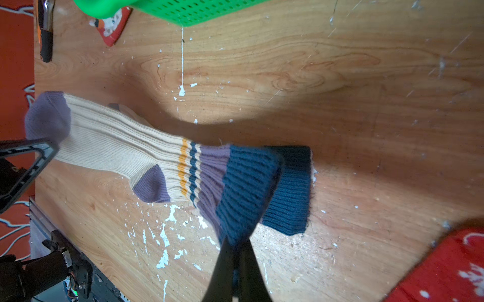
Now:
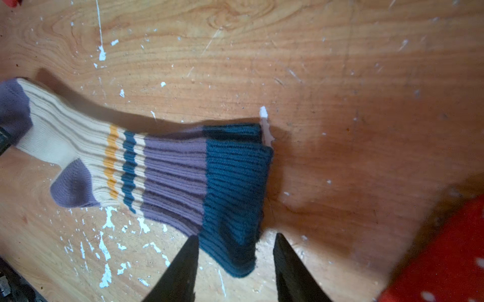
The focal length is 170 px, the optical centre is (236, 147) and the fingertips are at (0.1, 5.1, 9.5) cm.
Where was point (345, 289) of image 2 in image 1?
[364, 285]
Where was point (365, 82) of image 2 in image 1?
[386, 143]
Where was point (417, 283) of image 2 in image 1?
[417, 285]
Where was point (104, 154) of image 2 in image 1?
[178, 161]
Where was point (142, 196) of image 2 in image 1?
[198, 194]
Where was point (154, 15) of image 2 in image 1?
[229, 71]
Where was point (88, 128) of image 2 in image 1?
[164, 141]
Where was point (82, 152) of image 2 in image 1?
[159, 159]
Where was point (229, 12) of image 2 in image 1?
[289, 80]
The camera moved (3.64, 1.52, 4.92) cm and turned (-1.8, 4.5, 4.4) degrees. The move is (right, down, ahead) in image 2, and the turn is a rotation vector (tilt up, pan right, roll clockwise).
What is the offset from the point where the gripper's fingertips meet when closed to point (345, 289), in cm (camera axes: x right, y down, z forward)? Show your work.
In image 1: (364, 285)
Lens distortion: small
Without the rotation = (364, 285) rotated by (1.8, -4.5, -4.4) degrees = (351, 260)
Shift in y = 260 − 289 = -29 px
Pixels from centre = 260 − 147 = 113 px
Depth = (focal length × move down − pixels from centre × move ahead) ÷ shift = (170 × 1.52 − 113 × 4.92) ÷ (-29) = (258.4 − 555.96) ÷ (-29) = -297.56 ÷ (-29) = 10.3 cm
Right of the camera ≈ 6.6 cm
Down from the camera ≈ 8.0 cm
Offset = (right, down, depth) − fingertips = (6.6, 8.0, 10.3) − (0.1, 5.1, 9.5) = (6.5, 2.9, 0.8) cm
Between the fingers? no
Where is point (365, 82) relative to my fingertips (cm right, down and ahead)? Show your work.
In image 1: (386, 143)
Lens distortion: small, but non-square pixels can throw off triangulation
Depth by eye ≈ 8.5 cm
Right of the camera ≈ 6.5 cm
Down from the camera ≈ -3.1 cm
Offset = (right, down, depth) − fingertips = (6.5, -3.1, 8.5) − (0.1, 5.1, 9.5) = (6.4, -8.2, -1.0) cm
Between the fingers? no
